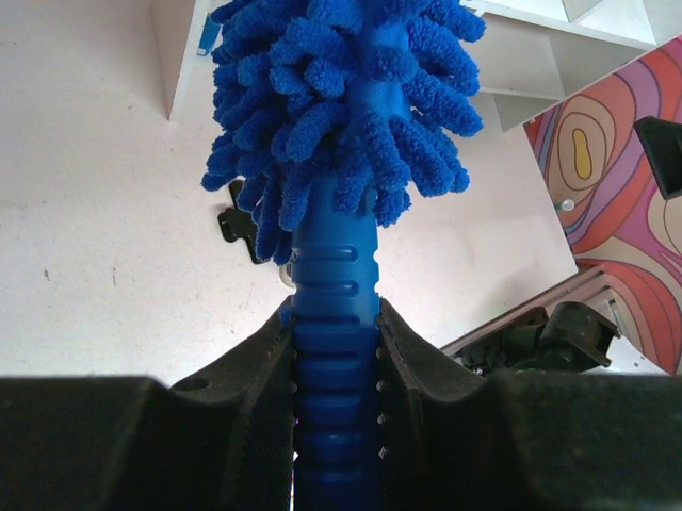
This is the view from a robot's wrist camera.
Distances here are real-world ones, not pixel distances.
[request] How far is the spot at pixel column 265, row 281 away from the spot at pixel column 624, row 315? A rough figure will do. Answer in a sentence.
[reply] The distance from the spot at pixel column 265, row 281 to the spot at pixel column 624, row 315 is 705 millimetres.
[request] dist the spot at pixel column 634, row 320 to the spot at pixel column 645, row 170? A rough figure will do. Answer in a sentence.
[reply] The distance of the spot at pixel column 634, row 320 from the spot at pixel column 645, row 170 is about 282 millimetres.
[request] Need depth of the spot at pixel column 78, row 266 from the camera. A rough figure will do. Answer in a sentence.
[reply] The spot at pixel column 78, row 266 lies at roughly 402 millimetres from the camera.
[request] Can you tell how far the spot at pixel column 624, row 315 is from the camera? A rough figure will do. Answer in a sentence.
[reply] In this image, the depth of the spot at pixel column 624, row 315 is roughly 792 millimetres.
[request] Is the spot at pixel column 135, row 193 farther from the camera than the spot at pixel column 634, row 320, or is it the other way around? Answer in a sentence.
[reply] Between the spot at pixel column 634, row 320 and the spot at pixel column 135, row 193, the one that lies farther from the camera is the spot at pixel column 634, row 320.
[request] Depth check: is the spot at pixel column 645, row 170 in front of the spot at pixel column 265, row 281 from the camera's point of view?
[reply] no
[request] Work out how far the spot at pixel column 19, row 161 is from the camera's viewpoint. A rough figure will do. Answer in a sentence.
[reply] The spot at pixel column 19, row 161 is at a depth of 396 millimetres.
